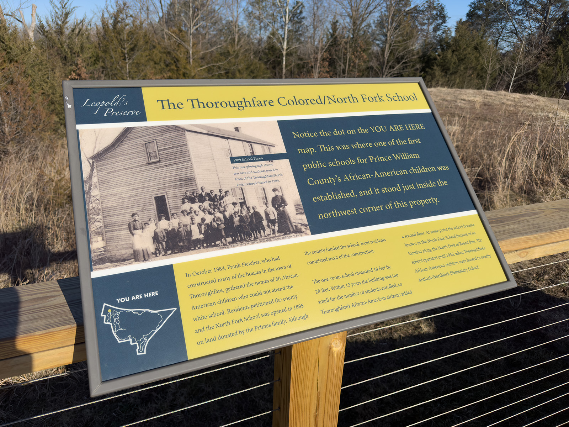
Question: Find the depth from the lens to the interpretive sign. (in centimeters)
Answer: 99.7

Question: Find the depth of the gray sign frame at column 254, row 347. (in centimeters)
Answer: 90.0

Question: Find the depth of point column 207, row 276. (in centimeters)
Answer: 91.8

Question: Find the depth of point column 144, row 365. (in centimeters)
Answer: 84.7

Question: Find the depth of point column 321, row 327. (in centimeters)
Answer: 95.8

